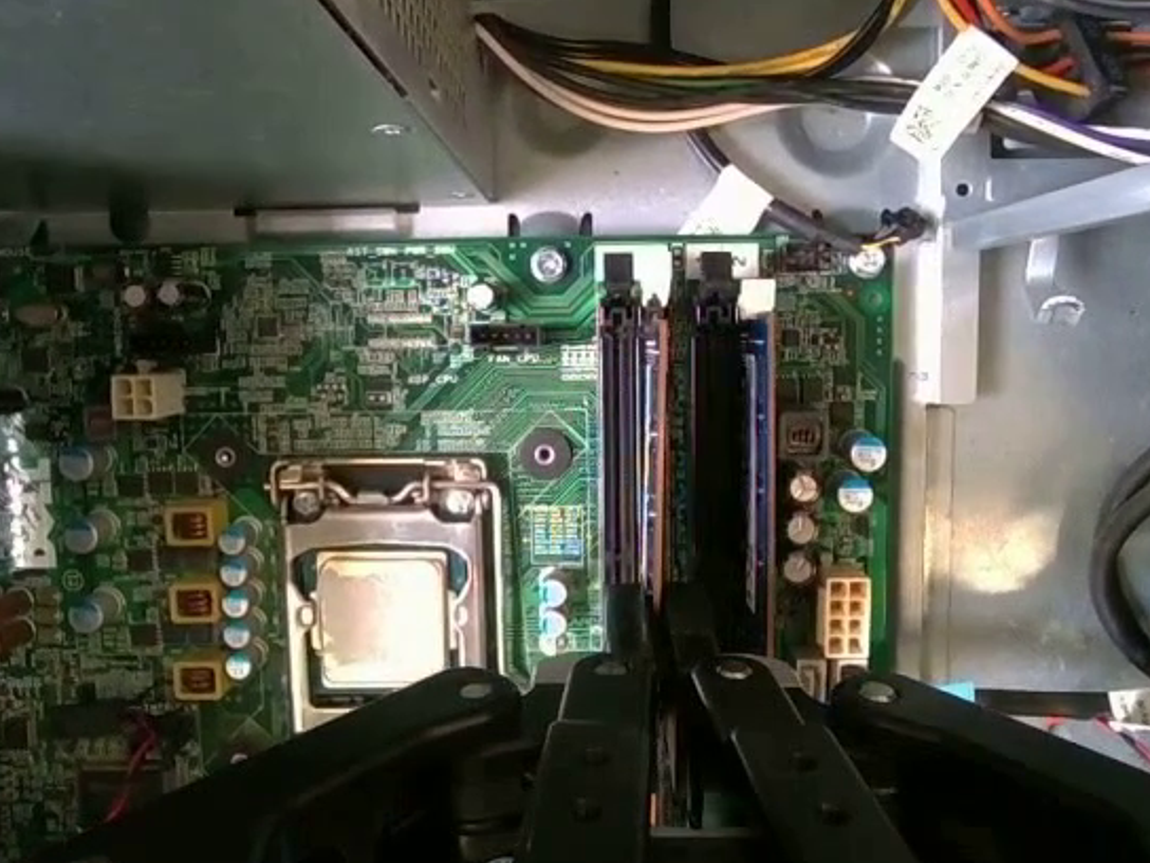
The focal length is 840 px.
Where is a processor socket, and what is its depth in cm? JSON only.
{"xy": [390, 536], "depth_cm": 19.2}
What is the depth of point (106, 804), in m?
0.202
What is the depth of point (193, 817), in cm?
8.2
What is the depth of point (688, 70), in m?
0.186
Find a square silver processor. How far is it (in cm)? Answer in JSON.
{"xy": [381, 635], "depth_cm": 19.4}
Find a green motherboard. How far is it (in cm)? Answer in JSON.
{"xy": [235, 491], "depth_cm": 19.5}
